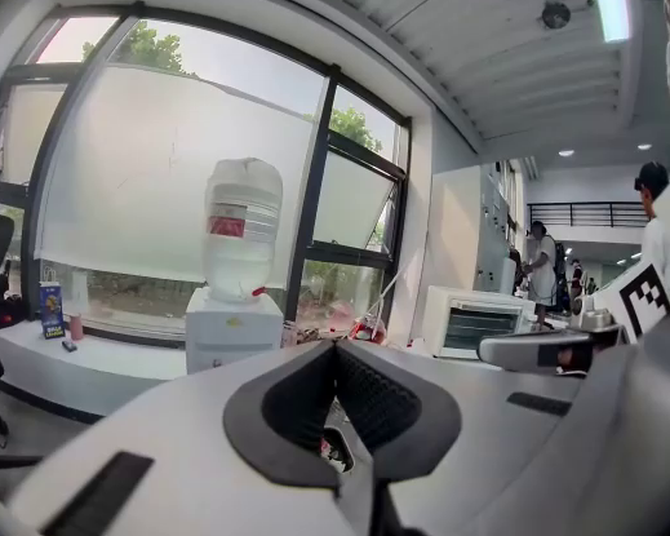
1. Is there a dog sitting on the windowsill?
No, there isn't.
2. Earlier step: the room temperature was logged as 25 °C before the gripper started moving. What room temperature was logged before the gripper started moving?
The logged room temperature was 25 °C.
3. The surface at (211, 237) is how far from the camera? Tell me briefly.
Around 21.4 inches.
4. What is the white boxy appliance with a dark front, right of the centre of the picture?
It looks like a toaster oven.
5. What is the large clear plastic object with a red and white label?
A water cooler bottle.
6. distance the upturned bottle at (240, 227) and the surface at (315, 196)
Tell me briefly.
Around 29.6 inches, point to point.
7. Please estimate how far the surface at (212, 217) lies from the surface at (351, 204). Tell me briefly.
Close to 44.8 inches.
